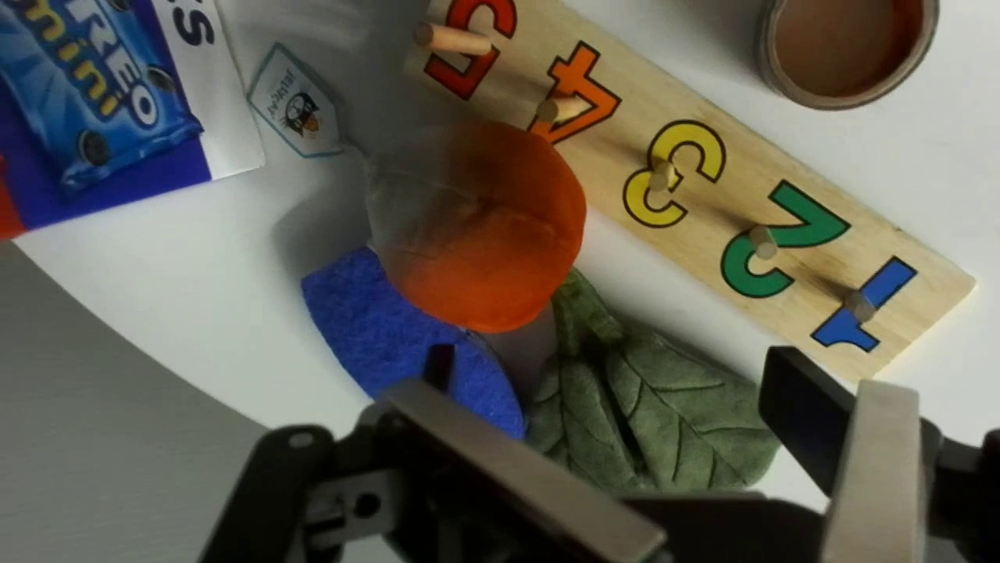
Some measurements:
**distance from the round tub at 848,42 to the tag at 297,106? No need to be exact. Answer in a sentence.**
The distance of the round tub at 848,42 from the tag at 297,106 is about 21 cm.

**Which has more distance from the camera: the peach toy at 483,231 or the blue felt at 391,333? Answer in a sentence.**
Looking at the blue felt at 391,333 and the peach toy at 483,231, the one further back is the blue felt.

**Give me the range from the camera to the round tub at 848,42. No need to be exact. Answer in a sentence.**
The round tub at 848,42 lies at roughly 18 cm from the camera.

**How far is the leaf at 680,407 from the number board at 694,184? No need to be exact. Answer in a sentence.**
The 3D distance between the leaf at 680,407 and the number board at 694,184 comes to 9 cm.

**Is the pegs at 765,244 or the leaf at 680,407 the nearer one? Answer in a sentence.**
Comparing the pegs at 765,244 with the leaf at 680,407, the nearer to the camera is the pegs.

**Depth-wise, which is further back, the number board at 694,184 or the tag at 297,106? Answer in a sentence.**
Comparing how far the number board at 694,184 and the tag at 297,106 are from the camera, the farther is the tag.

